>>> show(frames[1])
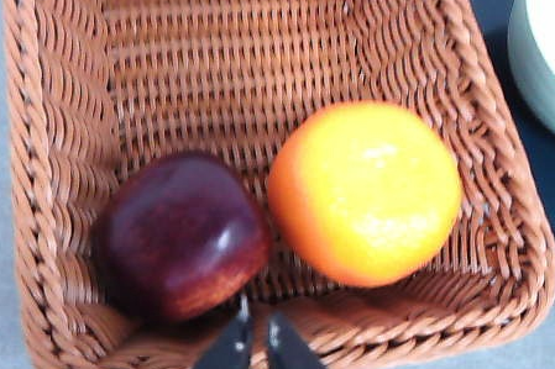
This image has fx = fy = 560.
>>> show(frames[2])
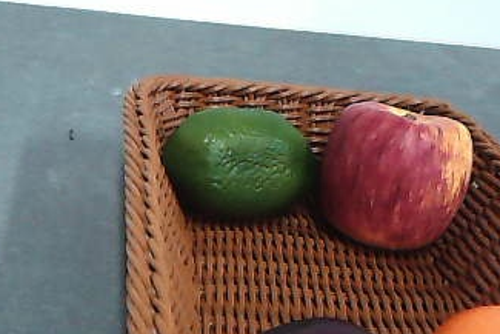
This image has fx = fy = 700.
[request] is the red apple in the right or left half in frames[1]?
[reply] left
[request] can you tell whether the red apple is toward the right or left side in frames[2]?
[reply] right
